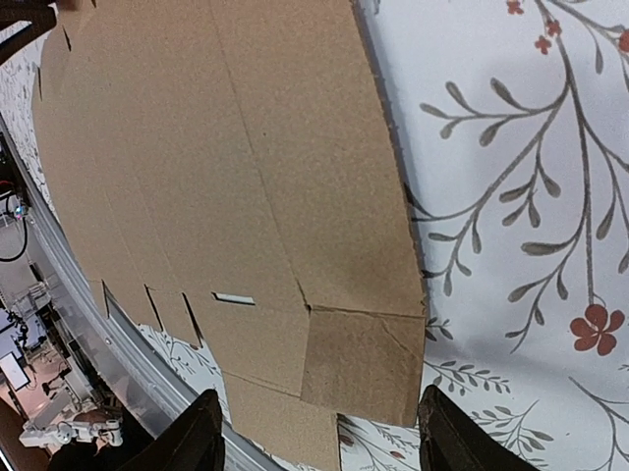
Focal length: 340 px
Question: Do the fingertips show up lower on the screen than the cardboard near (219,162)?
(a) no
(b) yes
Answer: (b) yes

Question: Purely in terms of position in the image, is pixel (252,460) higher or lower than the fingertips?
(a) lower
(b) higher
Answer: (a) lower

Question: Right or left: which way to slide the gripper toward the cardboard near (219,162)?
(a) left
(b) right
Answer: (a) left

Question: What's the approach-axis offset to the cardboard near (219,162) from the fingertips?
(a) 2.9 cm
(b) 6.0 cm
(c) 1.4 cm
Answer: (b) 6.0 cm

